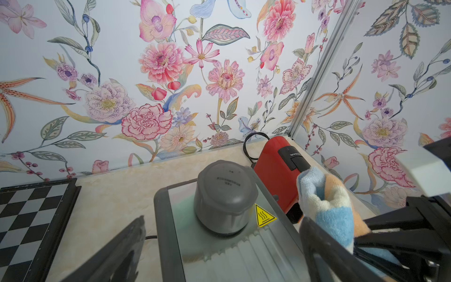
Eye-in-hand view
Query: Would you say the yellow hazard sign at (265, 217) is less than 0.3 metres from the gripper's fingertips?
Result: Yes
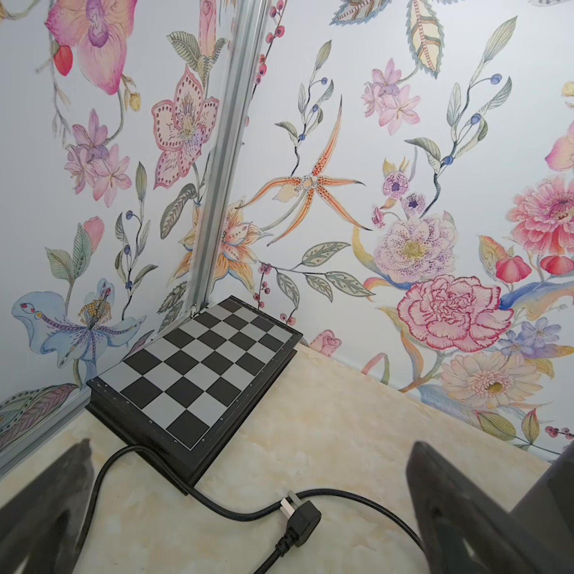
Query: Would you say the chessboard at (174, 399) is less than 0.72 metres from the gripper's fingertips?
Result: Yes
